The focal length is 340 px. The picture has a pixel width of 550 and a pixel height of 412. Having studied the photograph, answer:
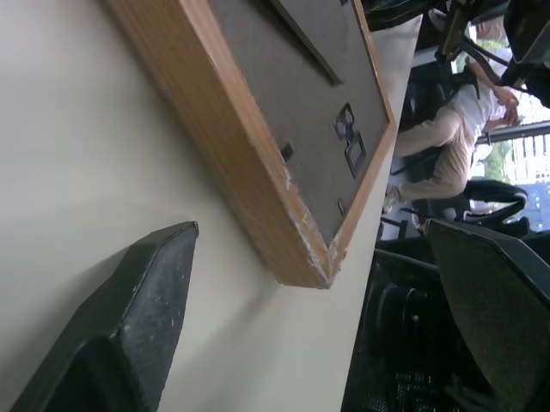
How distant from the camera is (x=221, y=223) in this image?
11.4cm

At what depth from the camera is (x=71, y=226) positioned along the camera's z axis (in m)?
0.079

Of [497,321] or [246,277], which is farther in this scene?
[246,277]

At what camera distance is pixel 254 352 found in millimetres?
124

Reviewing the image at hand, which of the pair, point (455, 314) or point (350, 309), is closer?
point (455, 314)

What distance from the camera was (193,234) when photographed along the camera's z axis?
0.097 meters

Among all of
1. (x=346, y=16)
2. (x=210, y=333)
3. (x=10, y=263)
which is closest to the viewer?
(x=10, y=263)

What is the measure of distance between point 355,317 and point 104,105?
0.544 ft

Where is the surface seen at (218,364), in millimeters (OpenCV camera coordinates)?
(-18, 52, 110)

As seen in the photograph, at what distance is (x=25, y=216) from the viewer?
7.2cm

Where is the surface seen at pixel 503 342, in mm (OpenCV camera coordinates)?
(47, 28, 68)

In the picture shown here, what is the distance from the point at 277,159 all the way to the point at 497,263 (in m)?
0.061

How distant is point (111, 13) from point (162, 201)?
2.02 inches

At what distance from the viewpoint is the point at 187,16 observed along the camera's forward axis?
8.1 cm

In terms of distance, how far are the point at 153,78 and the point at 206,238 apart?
0.050 m

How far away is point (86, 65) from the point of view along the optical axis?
83 mm

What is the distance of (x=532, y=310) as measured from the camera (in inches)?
2.39

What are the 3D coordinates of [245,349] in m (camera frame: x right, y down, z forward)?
(-0.011, 0.051, 0.121)

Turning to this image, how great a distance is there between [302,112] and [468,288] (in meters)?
0.080

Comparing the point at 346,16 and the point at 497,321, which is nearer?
the point at 497,321

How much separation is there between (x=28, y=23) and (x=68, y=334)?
0.069m

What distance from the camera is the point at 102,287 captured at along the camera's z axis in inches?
2.51

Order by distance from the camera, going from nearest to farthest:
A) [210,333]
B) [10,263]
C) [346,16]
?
[10,263] → [210,333] → [346,16]
